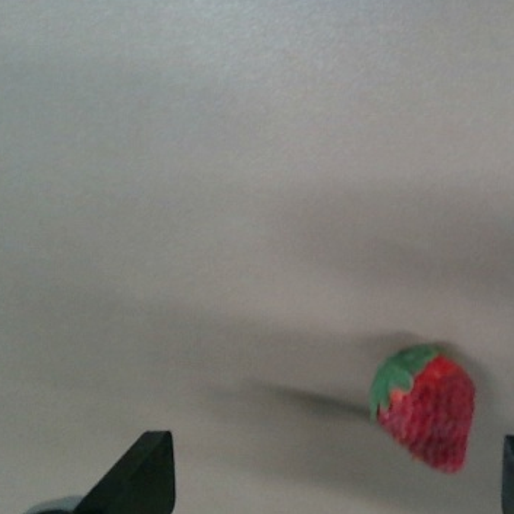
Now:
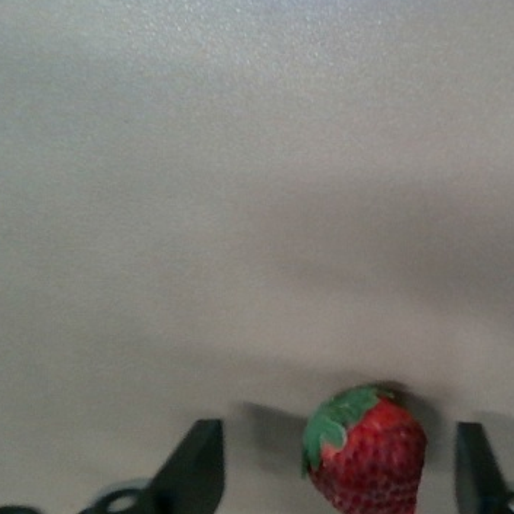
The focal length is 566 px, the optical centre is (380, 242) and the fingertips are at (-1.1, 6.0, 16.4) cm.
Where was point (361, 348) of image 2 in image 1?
[413, 315]
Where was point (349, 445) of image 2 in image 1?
[415, 389]
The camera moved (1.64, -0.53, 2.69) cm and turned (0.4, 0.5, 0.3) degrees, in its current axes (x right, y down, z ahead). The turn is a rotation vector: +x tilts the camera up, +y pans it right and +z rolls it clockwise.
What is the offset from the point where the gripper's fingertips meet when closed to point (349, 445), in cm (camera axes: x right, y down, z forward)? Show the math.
In image 1: (415, 389)
Lens distortion: small
With the camera's turn undone = (415, 389) rotated by (-0.4, -0.5, -0.3) degrees = (411, 393)
Disparity in x = 411 - 349 = 62 px
Pixels from centre = 411 - 380 = 31 px
Depth = (focal length * move right - pixels from centre * move ahead) / disparity = (566 * 1.64 - 31 * 2.69) / 62 = (928.24 - 83.39) / 62 = 844.85 / 62 = 13.6 cm
Right of the camera = (x - centre x) * depth / focal length = (349 - 380) * 13.6 / 566 = -0.7 cm
Down from the camera = (y - centre y) * depth / focal length = (445 - 242) * 13.6 / 566 = 4.9 cm
From the fingertips = (right, down, depth) - fingertips = (-0.7, 4.9, 13.6) - (-1.1, 6.0, 16.4) = (0.4, -1.1, -2.8) cm
Would closing now pinch that exact spot? maybe
